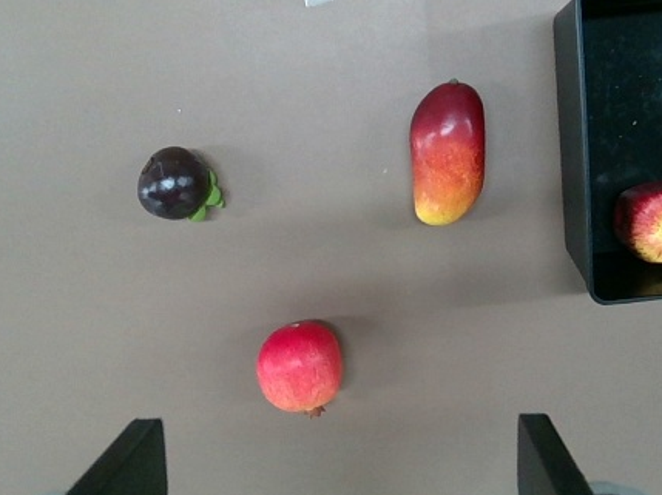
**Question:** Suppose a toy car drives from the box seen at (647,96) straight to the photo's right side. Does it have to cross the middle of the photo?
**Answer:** no

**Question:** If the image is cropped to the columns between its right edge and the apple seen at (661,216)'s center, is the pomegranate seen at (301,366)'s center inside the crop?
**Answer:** no

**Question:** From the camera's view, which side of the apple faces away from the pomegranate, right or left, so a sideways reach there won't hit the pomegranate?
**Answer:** right

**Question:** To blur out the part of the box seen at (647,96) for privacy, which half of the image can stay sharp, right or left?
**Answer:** left

